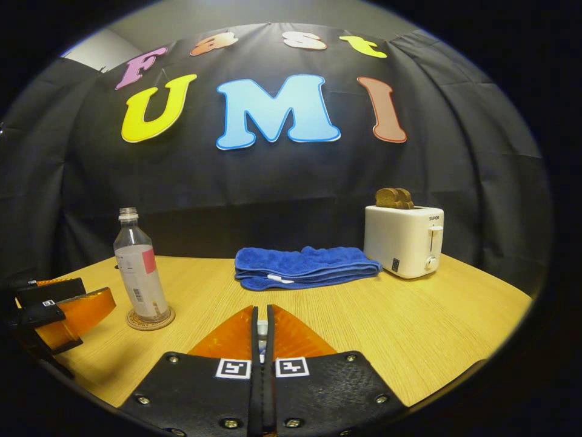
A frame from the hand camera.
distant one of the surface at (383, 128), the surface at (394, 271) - the surface at (383, 128)
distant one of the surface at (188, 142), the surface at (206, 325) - the surface at (188, 142)
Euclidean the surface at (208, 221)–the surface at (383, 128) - 74 cm
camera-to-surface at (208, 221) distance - 59 cm
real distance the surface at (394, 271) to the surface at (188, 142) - 75 cm
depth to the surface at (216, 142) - 57 cm
